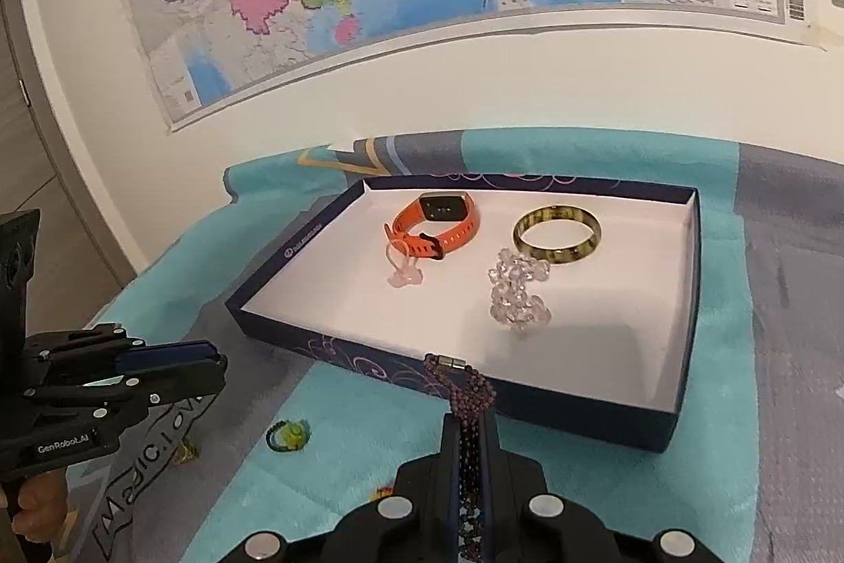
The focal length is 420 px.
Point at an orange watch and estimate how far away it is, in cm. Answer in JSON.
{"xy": [433, 206], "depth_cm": 33.2}
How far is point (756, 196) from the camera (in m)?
0.278
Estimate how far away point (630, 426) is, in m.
0.159
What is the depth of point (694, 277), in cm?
19.8
